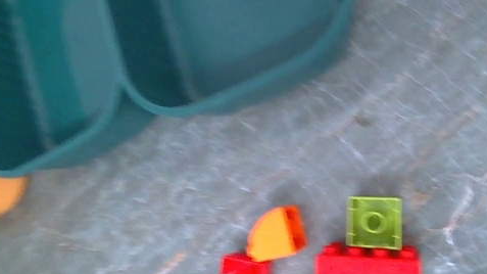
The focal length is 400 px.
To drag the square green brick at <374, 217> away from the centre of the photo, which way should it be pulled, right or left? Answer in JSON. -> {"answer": "right"}
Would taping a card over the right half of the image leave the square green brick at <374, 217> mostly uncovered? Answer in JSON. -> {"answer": "no"}
